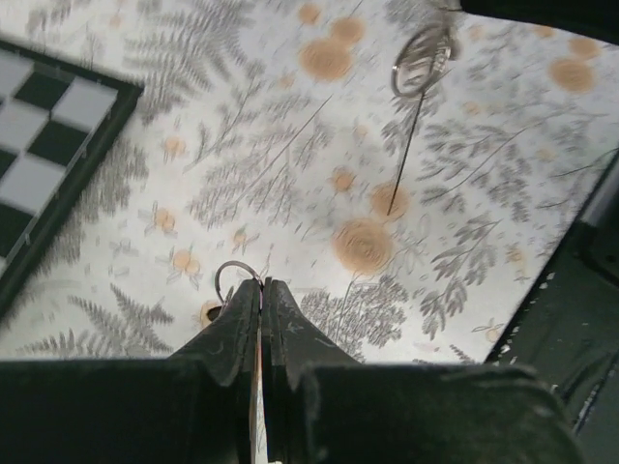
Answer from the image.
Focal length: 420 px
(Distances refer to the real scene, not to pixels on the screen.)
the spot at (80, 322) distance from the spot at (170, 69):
214 mm
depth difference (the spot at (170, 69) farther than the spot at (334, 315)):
60 mm
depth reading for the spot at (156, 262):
275 mm
